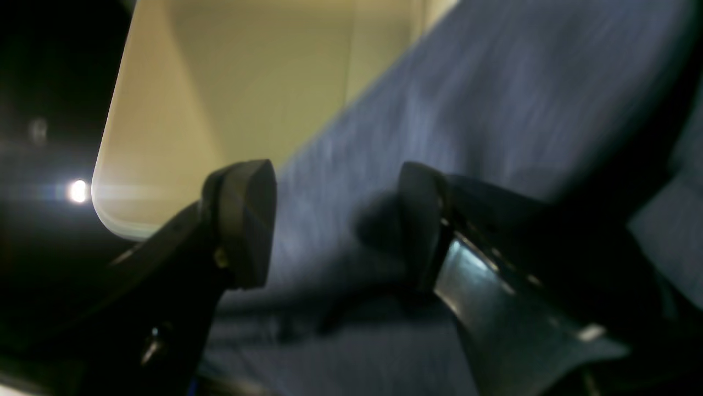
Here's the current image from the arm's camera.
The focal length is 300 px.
Query: How far is the surface at (150, 115) to the surface at (252, 130)? Round it.
Result: Roughly 16 centimetres.
Query: How far is the surface at (210, 120) to the surface at (144, 98)? Round it.
Result: Roughly 11 centimetres.
Query: How far is the surface at (301, 128) to the surface at (178, 105)? Round it.
Result: Roughly 19 centimetres.
Query: Camera-to-surface at (178, 105) range? Round it.
Result: Roughly 46 centimetres.
Query: What's the distance to the surface at (150, 115) from the camera position? Round it.
Result: Roughly 46 centimetres.
Query: Quick one: depth of the surface at (268, 91)? Round it.
Result: Roughly 47 centimetres.
Query: What's the depth to the surface at (301, 128)? Round it.
Result: Roughly 46 centimetres.
